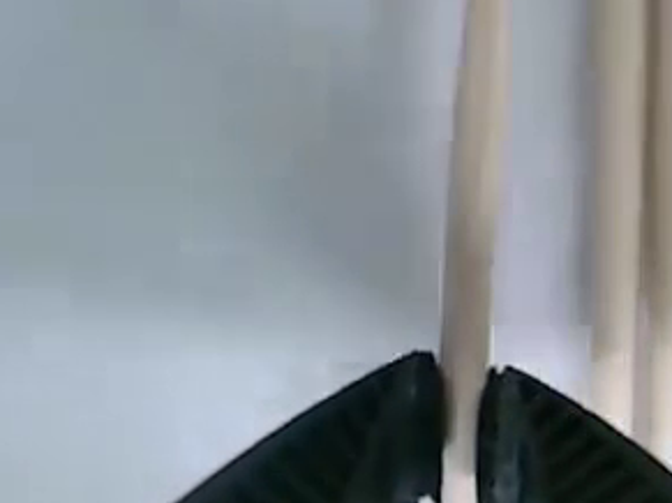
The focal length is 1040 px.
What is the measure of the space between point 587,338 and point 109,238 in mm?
72

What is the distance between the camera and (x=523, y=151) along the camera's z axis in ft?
0.51

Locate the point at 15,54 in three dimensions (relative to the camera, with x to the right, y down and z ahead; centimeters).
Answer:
(-4.4, -2.7, 15.2)

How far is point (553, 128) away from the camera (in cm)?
15.1

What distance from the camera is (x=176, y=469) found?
16.9cm

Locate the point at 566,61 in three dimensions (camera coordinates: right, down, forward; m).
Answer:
(0.034, -0.028, 0.149)

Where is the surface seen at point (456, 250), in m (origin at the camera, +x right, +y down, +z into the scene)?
(0.018, 0.000, 0.157)

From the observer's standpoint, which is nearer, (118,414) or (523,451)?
(523,451)

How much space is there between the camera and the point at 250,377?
164mm

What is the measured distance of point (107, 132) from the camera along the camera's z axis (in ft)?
0.51

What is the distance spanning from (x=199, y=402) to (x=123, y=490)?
0.02 metres

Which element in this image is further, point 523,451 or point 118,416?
point 118,416

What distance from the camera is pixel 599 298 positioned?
14.8 centimetres

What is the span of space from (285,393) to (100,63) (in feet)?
0.18

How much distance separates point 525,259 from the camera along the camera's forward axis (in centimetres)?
15.2

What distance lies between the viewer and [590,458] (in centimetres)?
11.3

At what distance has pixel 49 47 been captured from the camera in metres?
0.15

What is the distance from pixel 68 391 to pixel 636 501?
0.09 metres

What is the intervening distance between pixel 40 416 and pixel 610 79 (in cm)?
9.9

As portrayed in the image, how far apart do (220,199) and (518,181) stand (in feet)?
0.14
